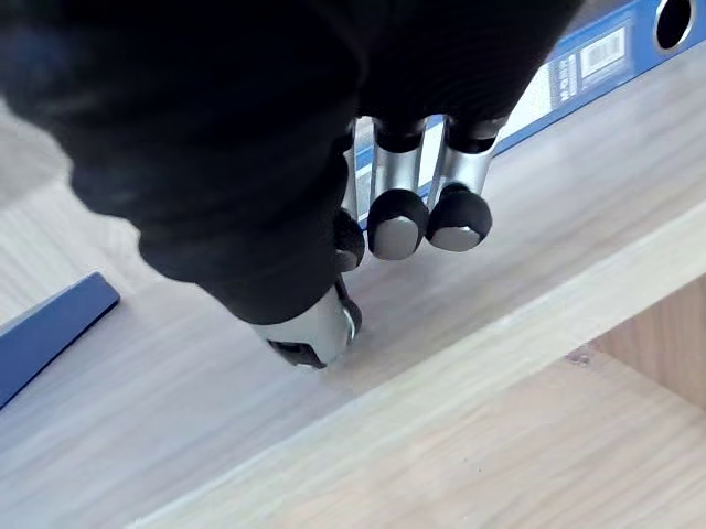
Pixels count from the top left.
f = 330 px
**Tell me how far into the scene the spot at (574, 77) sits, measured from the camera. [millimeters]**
213 mm.

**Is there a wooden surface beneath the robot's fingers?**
Yes, there is a light wooden surface beneath the fingers.

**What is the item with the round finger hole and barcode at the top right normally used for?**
It is normally used for storing and organising papers.

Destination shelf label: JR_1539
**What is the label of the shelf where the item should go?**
JR_1539

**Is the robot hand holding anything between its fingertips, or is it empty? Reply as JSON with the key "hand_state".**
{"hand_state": "empty"}

